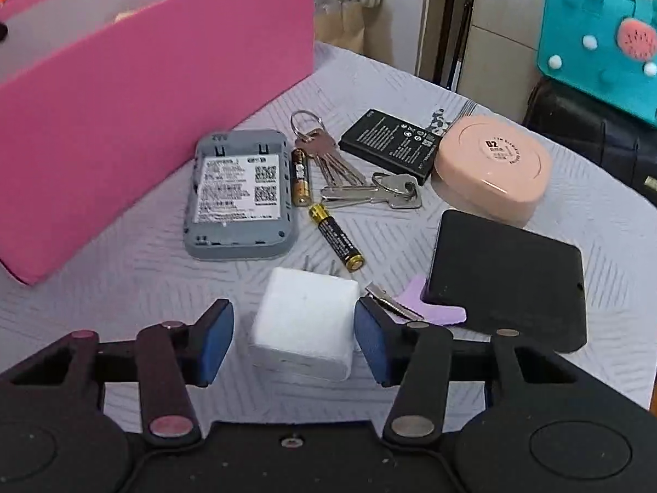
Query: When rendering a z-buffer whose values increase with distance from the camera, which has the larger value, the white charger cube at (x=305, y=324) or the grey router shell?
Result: the grey router shell
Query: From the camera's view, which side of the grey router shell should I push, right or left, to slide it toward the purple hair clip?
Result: left
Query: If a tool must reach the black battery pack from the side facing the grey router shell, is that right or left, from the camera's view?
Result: left
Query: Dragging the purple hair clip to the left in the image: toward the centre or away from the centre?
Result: toward the centre
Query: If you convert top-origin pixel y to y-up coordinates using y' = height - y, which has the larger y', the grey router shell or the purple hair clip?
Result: the grey router shell
